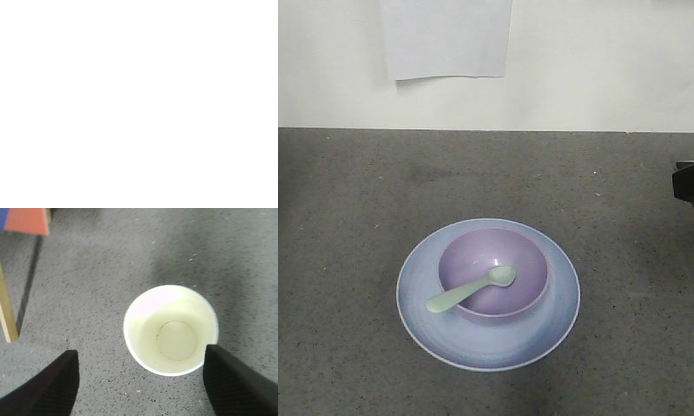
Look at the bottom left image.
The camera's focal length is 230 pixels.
closer_to_gripper the cup at pixel 171,330 vs the wooden leg at pixel 5,300	The cup.
